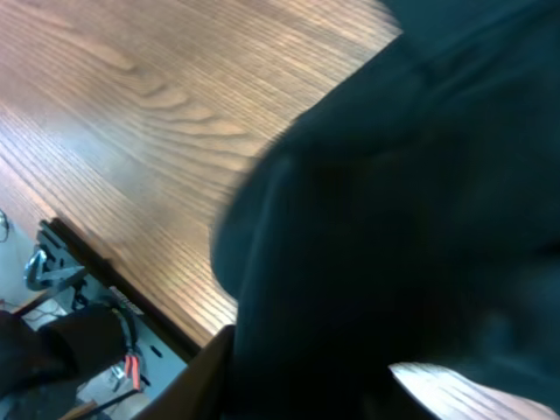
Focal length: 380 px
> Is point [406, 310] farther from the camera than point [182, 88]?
no
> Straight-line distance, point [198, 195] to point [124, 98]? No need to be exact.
About 122 millimetres apart.
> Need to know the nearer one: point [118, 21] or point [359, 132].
That would be point [359, 132].
